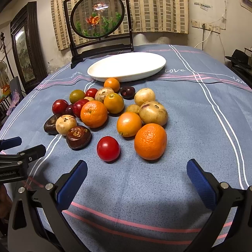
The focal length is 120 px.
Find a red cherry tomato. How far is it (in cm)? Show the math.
Pixel: (108, 148)
Opposite edges: (102, 137), (114, 160)
Size in pixels = sqrt((114 - 102)^2 + (160 - 137)^2) = 26 px
Actual size: about 3.3 cm
Depth = focal length * actual size / size in pixels = 120 * 3.3 / 26 = 15.2 cm
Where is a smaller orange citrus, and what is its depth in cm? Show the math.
Pixel: (129, 124)
Opposite edges: (120, 134), (136, 114)
Size in pixels = sqrt((136 - 120)^2 + (134 - 114)^2) = 26 px
Actual size: about 3.8 cm
Depth = focal length * actual size / size in pixels = 120 * 3.8 / 26 = 17.5 cm
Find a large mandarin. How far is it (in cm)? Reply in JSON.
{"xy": [150, 141], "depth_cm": 12.7}
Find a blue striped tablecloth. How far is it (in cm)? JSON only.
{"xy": [197, 136], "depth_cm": 16.5}
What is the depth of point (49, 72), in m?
1.17
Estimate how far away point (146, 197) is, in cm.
11.2
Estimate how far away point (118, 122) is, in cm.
16.8
